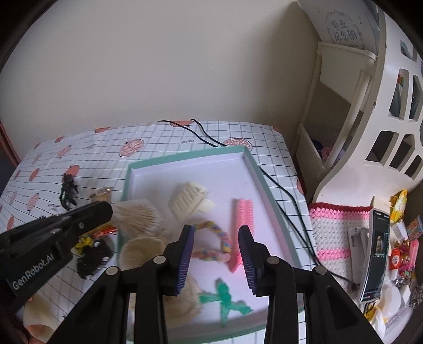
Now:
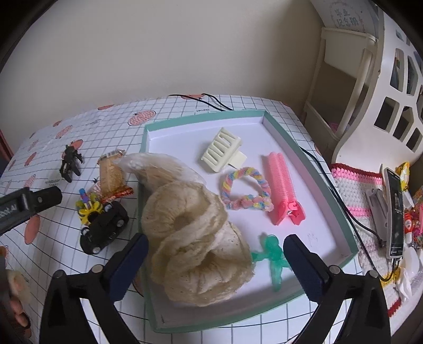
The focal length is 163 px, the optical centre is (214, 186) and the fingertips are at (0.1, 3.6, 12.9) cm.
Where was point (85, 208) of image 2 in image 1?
[79, 243]
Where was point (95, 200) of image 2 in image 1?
[87, 235]
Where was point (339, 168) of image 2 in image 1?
[319, 207]
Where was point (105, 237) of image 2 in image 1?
[94, 267]
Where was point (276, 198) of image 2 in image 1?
[235, 248]
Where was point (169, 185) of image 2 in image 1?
[136, 240]
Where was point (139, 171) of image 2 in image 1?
[117, 221]
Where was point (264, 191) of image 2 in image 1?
[225, 242]
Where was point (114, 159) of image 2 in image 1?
[102, 198]
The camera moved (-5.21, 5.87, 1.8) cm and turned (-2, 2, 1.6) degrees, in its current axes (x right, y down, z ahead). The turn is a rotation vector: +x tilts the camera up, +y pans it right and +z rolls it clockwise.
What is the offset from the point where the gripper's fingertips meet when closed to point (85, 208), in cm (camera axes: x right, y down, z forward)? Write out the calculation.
Match in image 1: (79, 243)
Lens distortion: too large to triangulate
Estimated depth ~ 15.1 cm
Right of the camera ~ -15.7 cm
Down from the camera ~ 2.6 cm
Offset = (right, down, depth) - fingertips = (-15.7, 2.6, 15.1) - (0.1, 3.6, 12.9) = (-15.8, -1.0, 2.2) cm
Would the fingertips close on that exact spot? no
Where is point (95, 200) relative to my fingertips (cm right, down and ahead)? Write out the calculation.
Match in image 1: (87, 235)
Lens distortion: too large to triangulate
Estimated depth ~ 16.7 cm
Right of the camera ~ -15.1 cm
Down from the camera ~ 1.7 cm
Offset = (right, down, depth) - fingertips = (-15.1, 1.7, 16.7) - (0.1, 3.6, 12.9) = (-15.2, -1.9, 3.8) cm
Would the fingertips close on that exact spot? no
